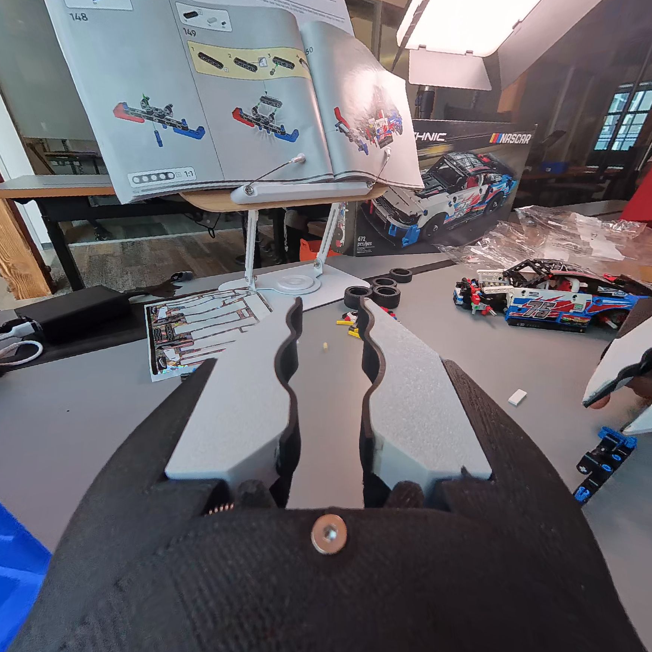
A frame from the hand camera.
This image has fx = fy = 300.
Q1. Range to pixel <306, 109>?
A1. 38.3 cm or so.

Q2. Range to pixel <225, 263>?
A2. 272.4 cm or so.

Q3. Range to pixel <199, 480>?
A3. 6.2 cm or so.

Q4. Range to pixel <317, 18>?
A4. 42.3 cm or so.

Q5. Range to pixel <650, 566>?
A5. 17.3 cm or so.

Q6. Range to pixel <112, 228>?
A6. 348.4 cm or so.

